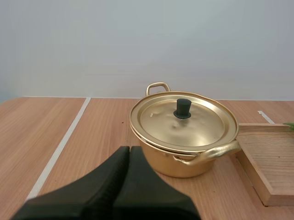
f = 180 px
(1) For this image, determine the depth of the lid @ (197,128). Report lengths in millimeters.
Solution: Maybe 258 mm.
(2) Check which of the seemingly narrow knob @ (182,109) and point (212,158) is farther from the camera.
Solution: The seemingly narrow knob @ (182,109) is farther.
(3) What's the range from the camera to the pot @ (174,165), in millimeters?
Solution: It's 245 mm away.
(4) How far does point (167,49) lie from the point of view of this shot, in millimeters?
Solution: It's 427 mm away.
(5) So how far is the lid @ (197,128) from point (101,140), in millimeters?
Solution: Best guess: 182 mm.
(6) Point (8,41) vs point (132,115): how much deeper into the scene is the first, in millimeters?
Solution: It's 122 mm deeper.
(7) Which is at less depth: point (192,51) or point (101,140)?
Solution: Point (101,140), by the look of it.
